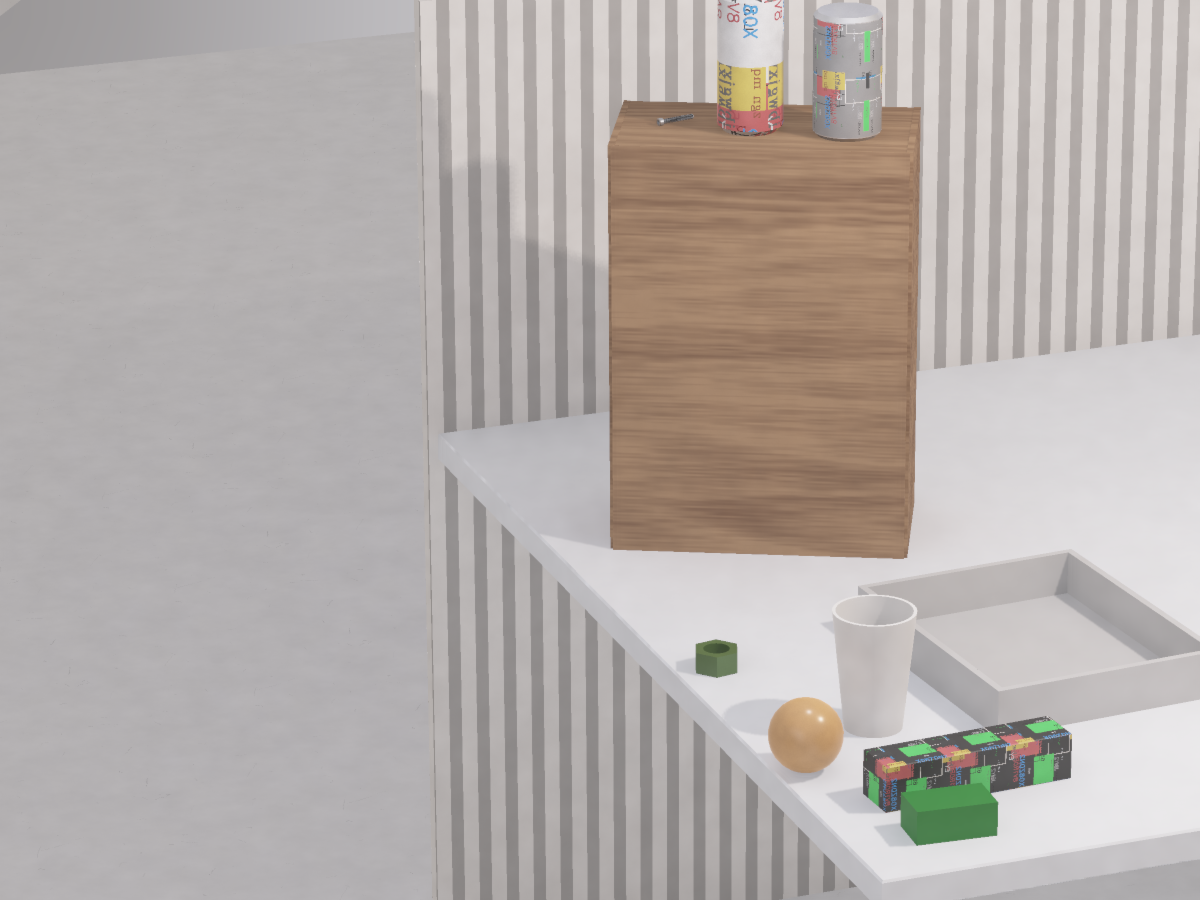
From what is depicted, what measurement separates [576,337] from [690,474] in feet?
1.358

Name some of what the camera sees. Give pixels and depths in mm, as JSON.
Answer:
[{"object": "ball", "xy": [805, 735], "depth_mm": 4297}, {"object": "tray", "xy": [1045, 641], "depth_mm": 4608}]

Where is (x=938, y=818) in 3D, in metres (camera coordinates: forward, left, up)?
(4.187, -0.287, -0.313)

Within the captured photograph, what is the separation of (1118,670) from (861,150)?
1.920 feet

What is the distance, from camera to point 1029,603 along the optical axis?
15.410ft

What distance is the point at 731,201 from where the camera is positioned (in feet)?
15.449

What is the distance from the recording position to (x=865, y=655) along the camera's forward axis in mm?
4371

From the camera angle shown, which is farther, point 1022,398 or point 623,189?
point 1022,398

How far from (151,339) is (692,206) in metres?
2.715

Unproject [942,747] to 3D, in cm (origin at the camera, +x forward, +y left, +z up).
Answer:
(427.8, -29.7, -25.8)

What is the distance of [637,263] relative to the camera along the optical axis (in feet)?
15.552

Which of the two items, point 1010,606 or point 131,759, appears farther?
point 131,759

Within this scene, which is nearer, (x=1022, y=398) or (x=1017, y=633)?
(x=1017, y=633)

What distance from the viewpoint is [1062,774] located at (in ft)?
14.156

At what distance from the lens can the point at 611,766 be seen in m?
5.364

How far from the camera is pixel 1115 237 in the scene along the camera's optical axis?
5.369m

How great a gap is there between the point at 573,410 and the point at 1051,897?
2.655 ft

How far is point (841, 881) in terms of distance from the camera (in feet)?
18.092
